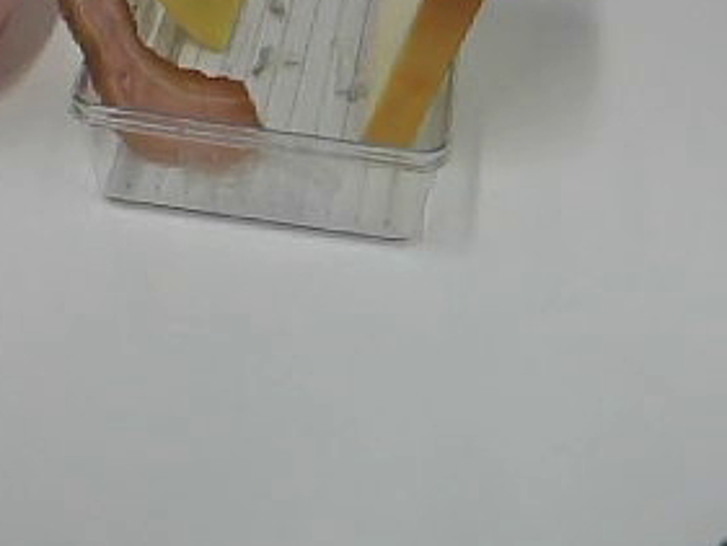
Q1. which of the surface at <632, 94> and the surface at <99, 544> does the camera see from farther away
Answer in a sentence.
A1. Depth comparison of the surface at <632, 94> and the surface at <99, 544>: the farther is the surface at <632, 94>.

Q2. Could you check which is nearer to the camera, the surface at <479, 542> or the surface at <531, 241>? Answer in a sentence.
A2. In this photo, of the surface at <479, 542> and the surface at <531, 241>, the one closer to the camera is the surface at <479, 542>.

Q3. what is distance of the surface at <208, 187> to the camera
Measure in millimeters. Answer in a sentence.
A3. The surface at <208, 187> sits 469 mm from the camera.

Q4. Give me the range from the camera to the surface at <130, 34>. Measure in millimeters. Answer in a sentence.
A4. The surface at <130, 34> sits 464 mm from the camera.

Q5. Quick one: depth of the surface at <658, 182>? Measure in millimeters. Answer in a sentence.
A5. The range from the camera to the surface at <658, 182> is 508 mm.

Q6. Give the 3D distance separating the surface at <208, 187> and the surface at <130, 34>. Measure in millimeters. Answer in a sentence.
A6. The distance separating the surface at <208, 187> and the surface at <130, 34> is roughly 61 mm.

